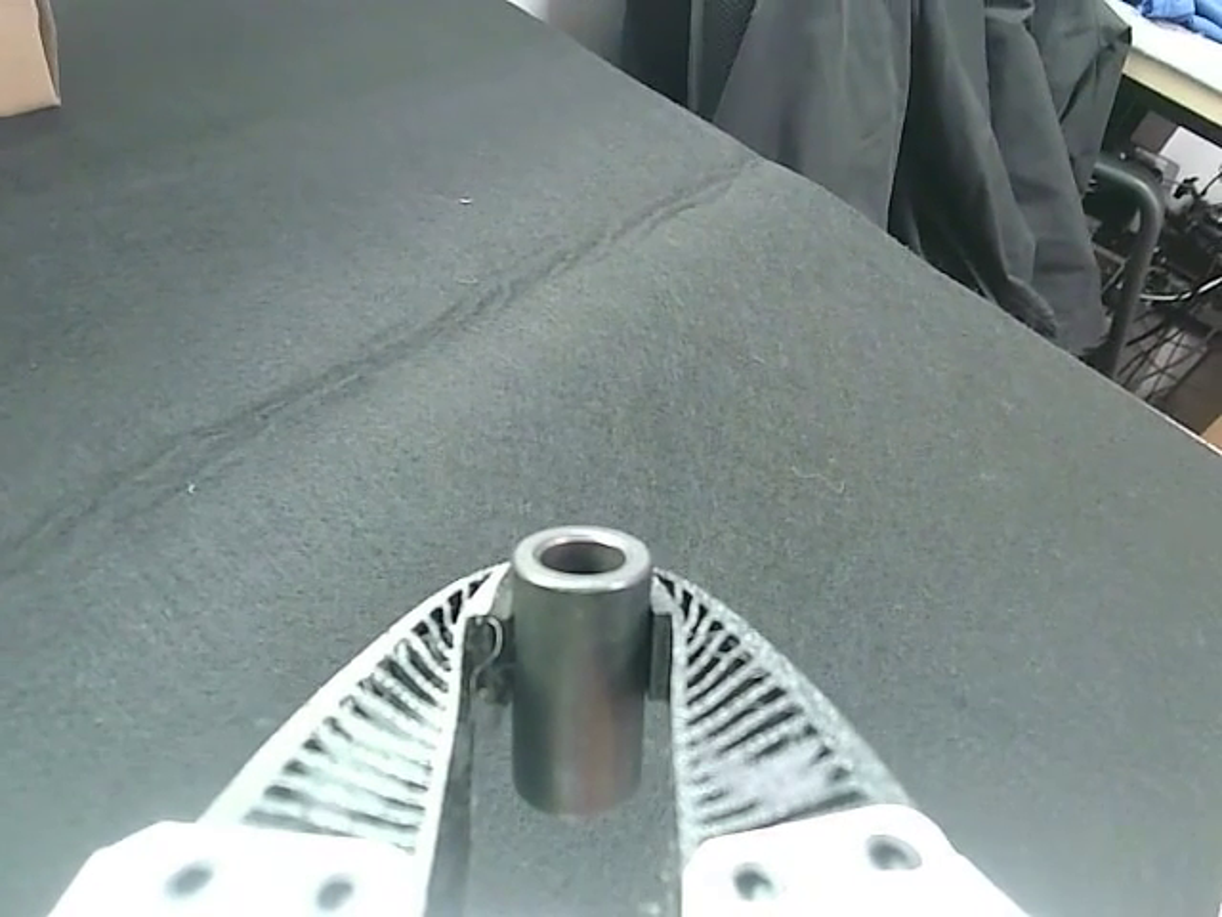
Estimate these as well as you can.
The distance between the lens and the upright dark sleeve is 0.12 m.
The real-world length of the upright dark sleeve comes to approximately 0.04 m.
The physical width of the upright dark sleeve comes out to 0.02 m.
